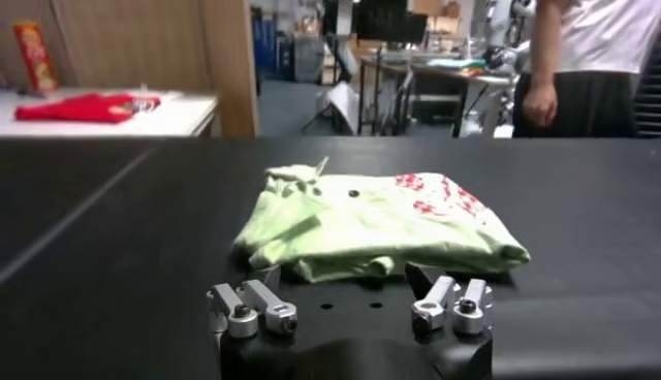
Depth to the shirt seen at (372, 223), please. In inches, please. 14.4 in
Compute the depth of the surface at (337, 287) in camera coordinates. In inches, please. 12.8 in
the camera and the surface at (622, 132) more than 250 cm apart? no
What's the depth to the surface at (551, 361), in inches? 10.1 in
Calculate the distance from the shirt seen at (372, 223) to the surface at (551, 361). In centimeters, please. 19.0 cm
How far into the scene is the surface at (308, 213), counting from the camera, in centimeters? 37.3 cm
